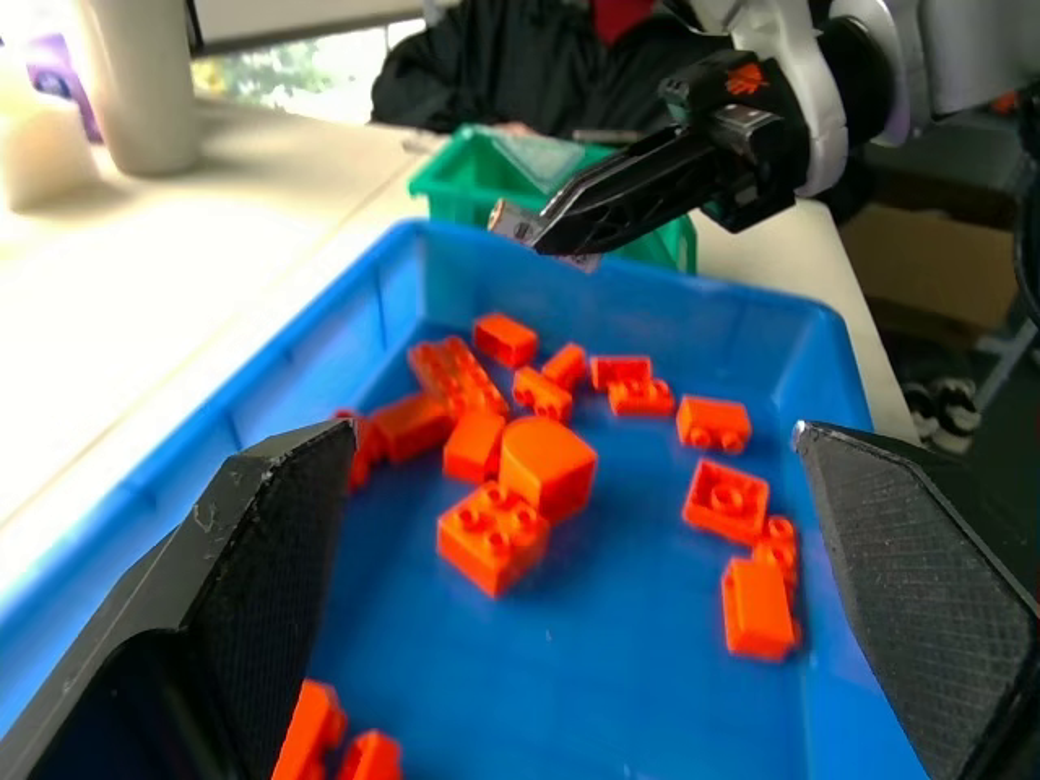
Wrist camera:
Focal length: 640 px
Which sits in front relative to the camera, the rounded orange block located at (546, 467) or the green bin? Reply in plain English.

the rounded orange block

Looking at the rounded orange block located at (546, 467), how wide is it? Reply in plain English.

4.3 centimeters

